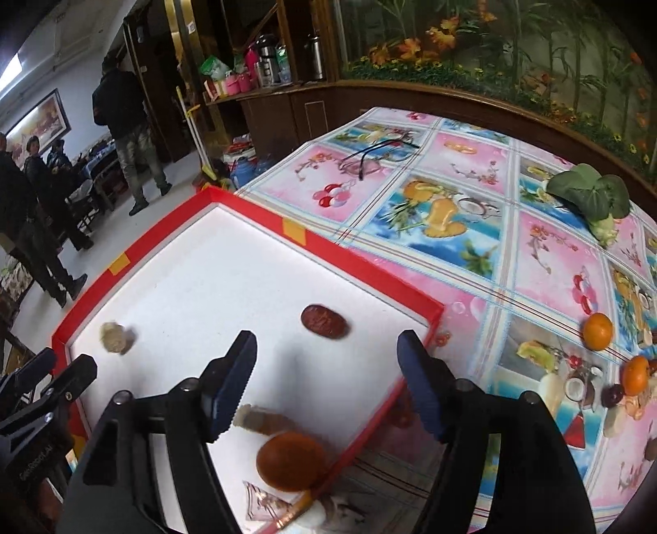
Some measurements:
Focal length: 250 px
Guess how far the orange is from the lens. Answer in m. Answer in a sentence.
I'd estimate 0.089 m.
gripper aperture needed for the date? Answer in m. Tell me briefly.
Approximately 0.018 m.
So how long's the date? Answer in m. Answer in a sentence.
It comes to about 0.033 m.
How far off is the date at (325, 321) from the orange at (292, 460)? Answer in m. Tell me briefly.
roughly 0.087 m
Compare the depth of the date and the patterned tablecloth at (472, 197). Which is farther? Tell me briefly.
Farther: the patterned tablecloth
